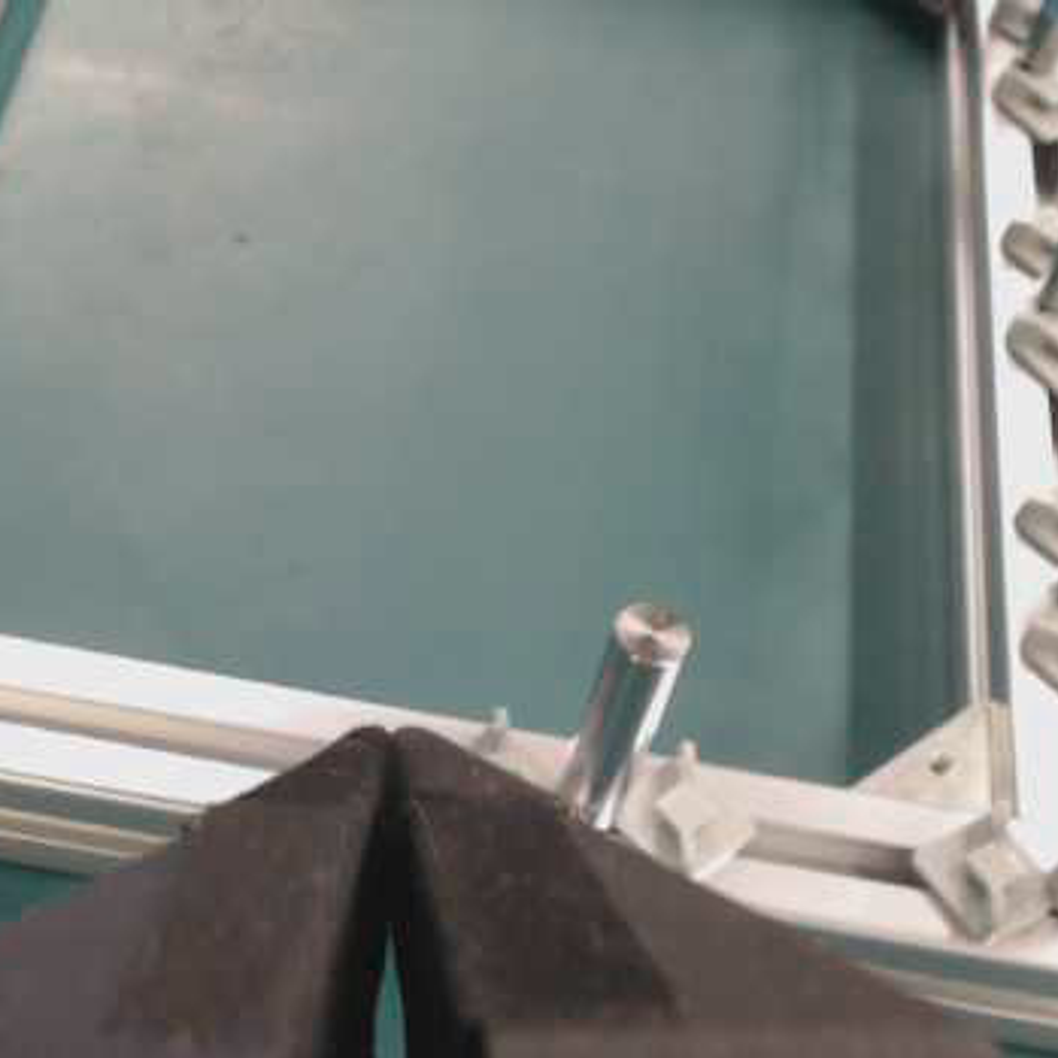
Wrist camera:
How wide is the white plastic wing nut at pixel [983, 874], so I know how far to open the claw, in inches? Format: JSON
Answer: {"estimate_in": 0.7}
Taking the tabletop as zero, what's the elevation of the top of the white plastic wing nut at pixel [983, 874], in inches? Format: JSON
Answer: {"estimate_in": 1.3}
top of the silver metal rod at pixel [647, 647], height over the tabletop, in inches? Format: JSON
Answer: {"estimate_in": 2.9}
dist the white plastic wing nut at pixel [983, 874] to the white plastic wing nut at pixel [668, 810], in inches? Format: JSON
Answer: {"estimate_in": 2.2}
